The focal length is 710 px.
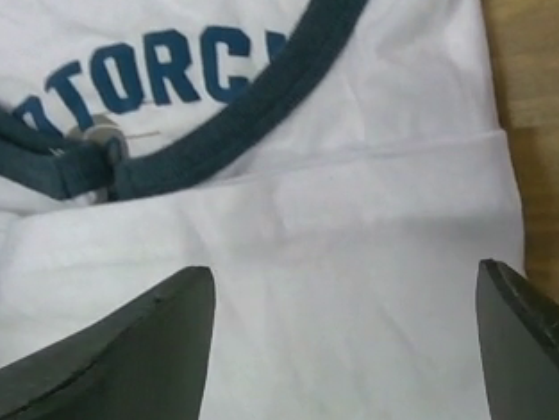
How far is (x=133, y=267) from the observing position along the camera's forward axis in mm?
248

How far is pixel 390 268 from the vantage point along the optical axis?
0.222 m

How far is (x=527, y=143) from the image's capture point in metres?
0.202

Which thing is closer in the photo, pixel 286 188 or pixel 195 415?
pixel 195 415

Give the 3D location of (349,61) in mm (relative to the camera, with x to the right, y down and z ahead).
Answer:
(22, -47, 220)

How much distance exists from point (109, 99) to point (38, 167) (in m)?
0.037

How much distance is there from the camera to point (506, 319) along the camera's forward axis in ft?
0.385

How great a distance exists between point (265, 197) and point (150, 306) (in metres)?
0.113

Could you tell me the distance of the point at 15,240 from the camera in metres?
0.268

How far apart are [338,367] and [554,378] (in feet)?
0.504

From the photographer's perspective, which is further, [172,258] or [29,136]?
[29,136]

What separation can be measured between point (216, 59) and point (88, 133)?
64 millimetres

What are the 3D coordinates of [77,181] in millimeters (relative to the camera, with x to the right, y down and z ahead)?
(-72, -10, 265)

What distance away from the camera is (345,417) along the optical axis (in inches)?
9.29

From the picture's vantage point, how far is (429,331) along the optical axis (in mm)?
218

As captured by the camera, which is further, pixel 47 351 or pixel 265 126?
pixel 265 126

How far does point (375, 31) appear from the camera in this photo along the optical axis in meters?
0.216

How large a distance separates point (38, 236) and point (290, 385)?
0.339 feet

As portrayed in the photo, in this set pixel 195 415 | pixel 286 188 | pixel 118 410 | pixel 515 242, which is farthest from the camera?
pixel 286 188

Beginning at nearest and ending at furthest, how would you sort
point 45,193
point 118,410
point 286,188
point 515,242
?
point 118,410
point 515,242
point 286,188
point 45,193

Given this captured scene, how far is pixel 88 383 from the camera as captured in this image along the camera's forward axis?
89 millimetres

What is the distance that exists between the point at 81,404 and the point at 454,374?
0.504 ft

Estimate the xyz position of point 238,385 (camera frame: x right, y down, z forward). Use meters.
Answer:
(-0.014, 0.061, 0.254)
